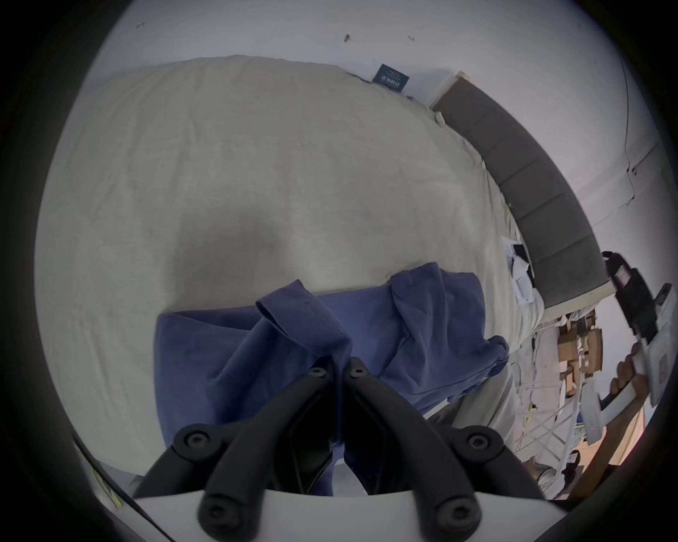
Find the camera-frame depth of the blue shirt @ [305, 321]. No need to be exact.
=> 12 cm
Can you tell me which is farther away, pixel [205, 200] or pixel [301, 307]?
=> Pixel [205, 200]
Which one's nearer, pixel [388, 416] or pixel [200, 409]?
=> Pixel [388, 416]
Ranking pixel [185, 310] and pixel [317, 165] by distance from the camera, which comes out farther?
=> Pixel [317, 165]
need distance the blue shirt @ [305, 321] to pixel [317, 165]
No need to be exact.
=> 24 cm
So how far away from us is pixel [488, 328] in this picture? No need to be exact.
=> 31 cm
